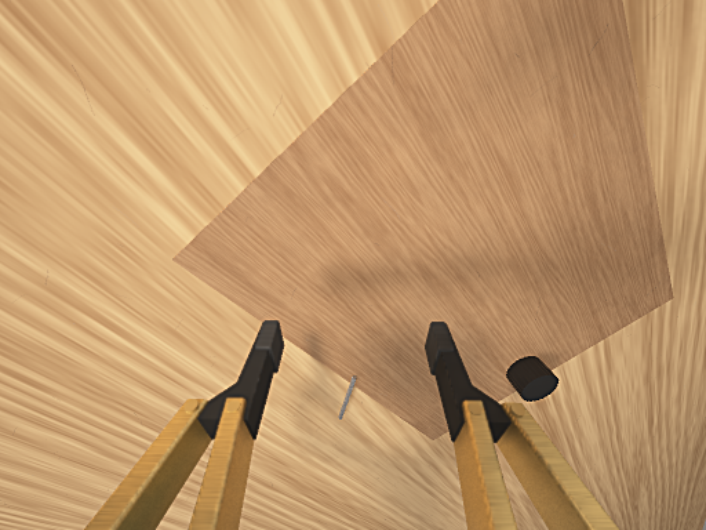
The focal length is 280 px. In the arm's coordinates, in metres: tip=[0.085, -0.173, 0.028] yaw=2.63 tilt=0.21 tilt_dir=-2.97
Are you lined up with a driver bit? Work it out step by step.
Driver bit: pixel (348, 392)
Going straight down, the gripper lands at: (342, 282)
Offset right in the picture ≈ 0.003 m
Offset up in the picture ≈ -0.105 m
Picture right, in the arm's axes = (cos(yaw), sin(yaw)) = (cos(2.63), sin(2.63)) = (-0.872, 0.490)
Picture up, in the arm's axes = (-sin(yaw), cos(yaw)) = (-0.490, -0.872)
Move = offset right · picture right + offset up · picture up = 0.003 · (-0.872, 0.490) + (-0.105) · (-0.490, -0.872) = (0.049, 0.093) m
Goal = tip + move = (0.085, -0.173) + (0.049, 0.093) = (0.134, -0.080) m
Distance to move = √(0.049² + 0.093²) = 0.105 m
Lined up (within 0.02 m)? 0.105 ≥ 0.02, so no
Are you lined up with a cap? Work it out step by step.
Cap: pixel (531, 378)
Going straight down, the gripper lands at: (342, 282)
Offset right in the picture ≈ 0.153 m
Offset up in the picture ≈ -0.097 m
Picture right, in the arm's axes = (cos(yaw), sin(yaw)) = (cos(2.63), sin(2.63)) = (-0.872, 0.490)
Picture up, in the arm's axes = (-sin(yaw), cos(yaw)) = (-0.490, -0.872)
Move = offset right · picture right + offset up · picture up = 0.153 · (-0.872, 0.490) + (-0.097) · (-0.490, -0.872) = (-0.086, 0.160) m
Goal = tip + move = (0.085, -0.173) + (-0.086, 0.160) = (-0.001, -0.013) m
Distance to move = √((-0.086)² + 0.160²) = 0.182 m
Lined up (within 0.02 m)? 0.182 ≥ 0.02, so no
